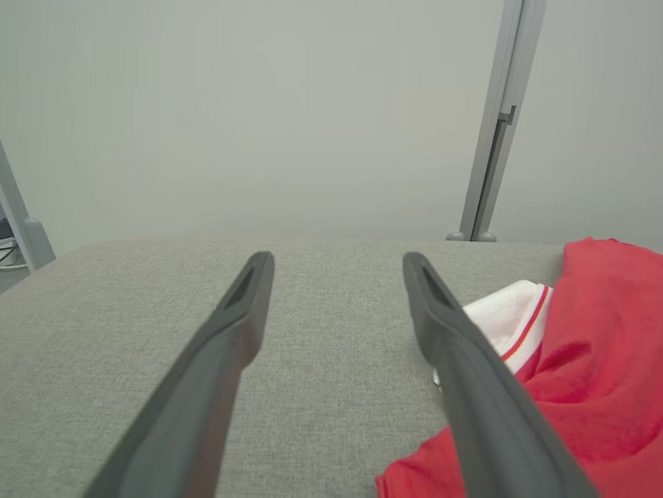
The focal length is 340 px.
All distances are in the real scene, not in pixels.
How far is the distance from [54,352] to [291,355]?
0.18m

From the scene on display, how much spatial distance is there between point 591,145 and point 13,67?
1.09 m

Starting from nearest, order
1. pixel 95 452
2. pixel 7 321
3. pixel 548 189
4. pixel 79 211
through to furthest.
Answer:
pixel 95 452 < pixel 7 321 < pixel 548 189 < pixel 79 211

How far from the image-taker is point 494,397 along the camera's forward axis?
0.06 metres

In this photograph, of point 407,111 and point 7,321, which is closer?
point 7,321

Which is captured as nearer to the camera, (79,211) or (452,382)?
(452,382)

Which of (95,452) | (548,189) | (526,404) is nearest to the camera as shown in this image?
(526,404)

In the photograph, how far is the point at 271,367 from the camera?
241mm

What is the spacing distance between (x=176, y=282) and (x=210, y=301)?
55mm

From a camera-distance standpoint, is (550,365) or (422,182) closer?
(550,365)

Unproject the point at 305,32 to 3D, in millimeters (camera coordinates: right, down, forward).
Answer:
(-43, -363, 554)

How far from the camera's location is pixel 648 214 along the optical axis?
0.66 meters

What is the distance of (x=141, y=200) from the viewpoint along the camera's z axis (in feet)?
2.39

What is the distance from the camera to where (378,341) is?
10.25 inches

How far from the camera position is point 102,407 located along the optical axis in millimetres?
218

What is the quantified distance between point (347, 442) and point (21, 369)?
24.1 cm

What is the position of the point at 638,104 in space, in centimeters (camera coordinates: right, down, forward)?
(55.9, -26.4, 56.2)

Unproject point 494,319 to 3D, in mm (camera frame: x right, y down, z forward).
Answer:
(119, 51, 240)

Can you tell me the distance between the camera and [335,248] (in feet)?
1.34

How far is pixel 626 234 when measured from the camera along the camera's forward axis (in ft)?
2.24

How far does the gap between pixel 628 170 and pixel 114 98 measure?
1.00 meters

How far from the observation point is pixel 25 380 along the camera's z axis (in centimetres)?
24.0

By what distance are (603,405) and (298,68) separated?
1.991ft
